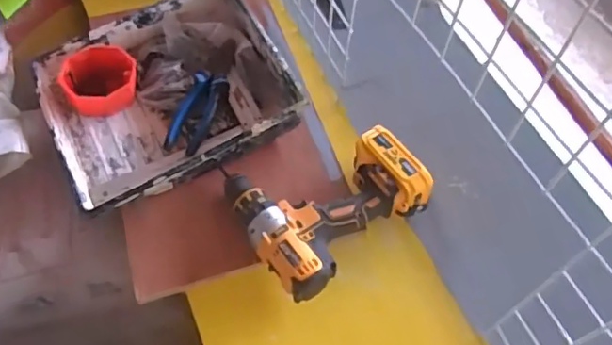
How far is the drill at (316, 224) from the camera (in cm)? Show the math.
Edge pixels: (252, 249), (394, 135)
Actual size ~ 23.9 cm
Size in the image = sqrt((394 - 252)**2 + (249 - 135)**2) = 182 px
Focal length ~ 560 px
Depth = focal length * actual size / size in the image = 560 * 23.9 / 182 = 73.5 cm
